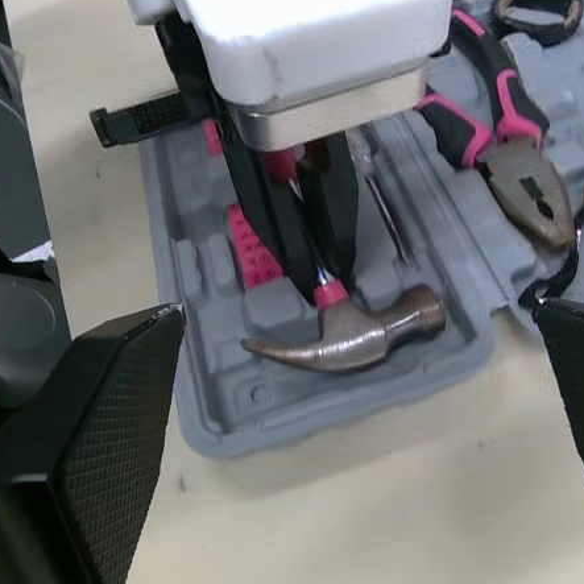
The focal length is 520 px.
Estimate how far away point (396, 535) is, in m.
0.166
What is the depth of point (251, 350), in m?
0.199
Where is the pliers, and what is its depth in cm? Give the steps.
Pixel: (520, 169)
Endpoints: (453, 165), (541, 111)
Apparent size = √((541 - 453)² + (165 - 111)²) = 103 px
Real size ≈ 4.6 cm
Depth = focal length × real size / apparent size = 520 × 4.6 / 103 = 23.2 cm
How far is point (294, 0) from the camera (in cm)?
8.8
